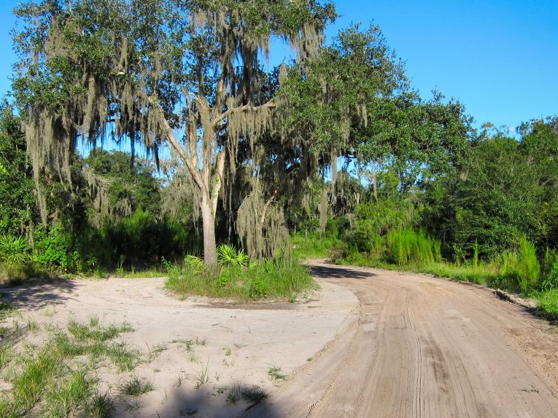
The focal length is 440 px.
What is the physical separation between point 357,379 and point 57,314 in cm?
592

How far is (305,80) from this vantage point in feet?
39.2

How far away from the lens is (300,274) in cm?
1221

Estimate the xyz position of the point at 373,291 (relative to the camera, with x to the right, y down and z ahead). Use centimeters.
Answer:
(270, 238, 1238)

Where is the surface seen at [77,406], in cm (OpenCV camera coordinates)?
(-195, 192, 417)

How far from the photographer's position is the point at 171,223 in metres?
20.5

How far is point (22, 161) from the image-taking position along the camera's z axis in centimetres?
1401

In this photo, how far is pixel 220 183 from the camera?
1342cm

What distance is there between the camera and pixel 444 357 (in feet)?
19.2

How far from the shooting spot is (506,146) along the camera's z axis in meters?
20.3

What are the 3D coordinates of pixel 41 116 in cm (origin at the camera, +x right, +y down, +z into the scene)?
(-657, -255, 1232)

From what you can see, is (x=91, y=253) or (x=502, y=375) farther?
(x=91, y=253)

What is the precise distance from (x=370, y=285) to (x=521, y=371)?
856 cm

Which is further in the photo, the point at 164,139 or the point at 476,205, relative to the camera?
the point at 476,205

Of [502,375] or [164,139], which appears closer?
[502,375]

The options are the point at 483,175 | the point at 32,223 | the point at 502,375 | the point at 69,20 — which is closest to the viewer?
the point at 502,375

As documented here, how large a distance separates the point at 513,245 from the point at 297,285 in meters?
9.67

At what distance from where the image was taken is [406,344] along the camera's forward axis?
658cm

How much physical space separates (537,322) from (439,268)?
31.1ft

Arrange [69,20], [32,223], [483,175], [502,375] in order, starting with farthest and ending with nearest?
[483,175] > [32,223] > [69,20] > [502,375]

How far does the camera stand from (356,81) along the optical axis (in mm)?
12299

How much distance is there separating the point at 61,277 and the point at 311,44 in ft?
33.3

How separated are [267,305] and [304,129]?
5061 millimetres
